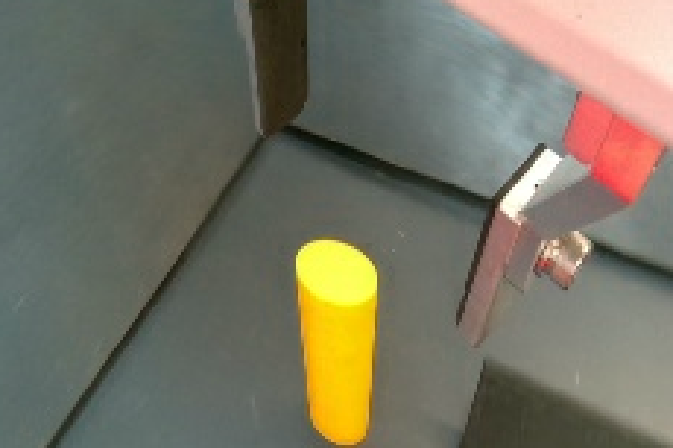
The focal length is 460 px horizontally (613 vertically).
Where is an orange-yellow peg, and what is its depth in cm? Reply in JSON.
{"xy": [337, 282], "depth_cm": 18.3}
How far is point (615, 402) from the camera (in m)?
0.267
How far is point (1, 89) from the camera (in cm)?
25.1
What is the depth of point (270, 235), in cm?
33.3
